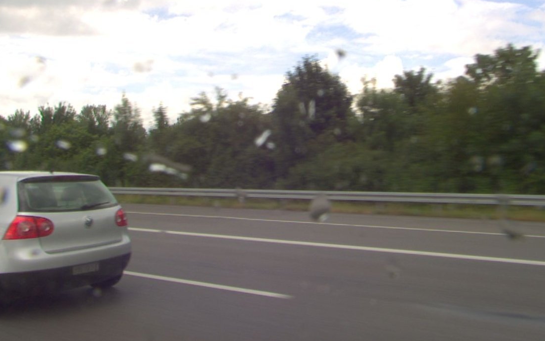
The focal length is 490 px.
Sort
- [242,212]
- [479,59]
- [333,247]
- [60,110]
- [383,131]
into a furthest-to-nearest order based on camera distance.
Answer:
[60,110]
[479,59]
[383,131]
[242,212]
[333,247]

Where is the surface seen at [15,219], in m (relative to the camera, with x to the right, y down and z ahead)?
(-2.47, 0.46, 4.63)

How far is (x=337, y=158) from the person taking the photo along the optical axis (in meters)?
29.6

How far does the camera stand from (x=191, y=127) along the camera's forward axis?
1323 inches

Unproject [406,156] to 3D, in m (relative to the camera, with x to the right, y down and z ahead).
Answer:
(7.86, -0.78, 28.77)

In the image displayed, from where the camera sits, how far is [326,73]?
41147mm

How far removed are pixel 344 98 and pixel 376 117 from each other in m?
8.00

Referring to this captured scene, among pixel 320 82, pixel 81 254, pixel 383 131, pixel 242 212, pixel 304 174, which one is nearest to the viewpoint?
pixel 81 254

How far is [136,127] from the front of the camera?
39052 millimetres

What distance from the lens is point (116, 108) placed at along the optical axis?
39.0 meters

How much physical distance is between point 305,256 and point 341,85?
111 feet

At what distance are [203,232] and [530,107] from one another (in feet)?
64.0

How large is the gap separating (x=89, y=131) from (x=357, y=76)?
1186 inches

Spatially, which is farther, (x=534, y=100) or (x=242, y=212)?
(x=534, y=100)

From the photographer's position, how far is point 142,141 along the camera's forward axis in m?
39.7

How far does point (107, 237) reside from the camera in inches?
172

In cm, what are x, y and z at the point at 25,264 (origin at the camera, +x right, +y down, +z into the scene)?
(-231, 84, 450)

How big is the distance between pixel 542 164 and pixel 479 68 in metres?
12.7

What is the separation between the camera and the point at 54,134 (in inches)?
1889

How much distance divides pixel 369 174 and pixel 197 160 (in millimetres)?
12482

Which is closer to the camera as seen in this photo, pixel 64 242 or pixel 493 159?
pixel 64 242

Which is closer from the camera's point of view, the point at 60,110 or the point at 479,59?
the point at 479,59

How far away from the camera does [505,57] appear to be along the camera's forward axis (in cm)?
3380
